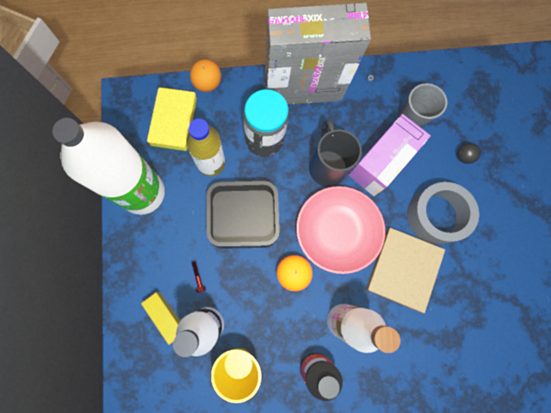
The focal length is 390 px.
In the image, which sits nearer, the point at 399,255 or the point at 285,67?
the point at 285,67

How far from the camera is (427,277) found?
2.338 ft

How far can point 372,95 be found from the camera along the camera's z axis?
79.7 cm

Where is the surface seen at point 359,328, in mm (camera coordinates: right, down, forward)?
(113, 165, 543)

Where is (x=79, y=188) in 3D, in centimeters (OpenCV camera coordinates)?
(-48.7, -4.4, 93.6)

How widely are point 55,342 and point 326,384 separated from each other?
55.6cm

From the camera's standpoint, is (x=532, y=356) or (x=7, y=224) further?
(x=532, y=356)

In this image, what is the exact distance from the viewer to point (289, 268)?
0.667 metres

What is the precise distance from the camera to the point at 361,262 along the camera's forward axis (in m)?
0.708

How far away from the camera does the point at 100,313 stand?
100.5cm

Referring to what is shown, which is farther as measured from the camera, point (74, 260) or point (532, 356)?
point (74, 260)

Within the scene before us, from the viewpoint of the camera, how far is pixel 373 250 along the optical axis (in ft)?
2.339

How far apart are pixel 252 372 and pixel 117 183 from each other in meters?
0.383

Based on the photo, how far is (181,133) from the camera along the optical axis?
72.9 cm

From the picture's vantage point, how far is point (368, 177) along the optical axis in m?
0.707

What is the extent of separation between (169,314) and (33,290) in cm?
27.4

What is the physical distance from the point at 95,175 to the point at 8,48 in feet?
3.268
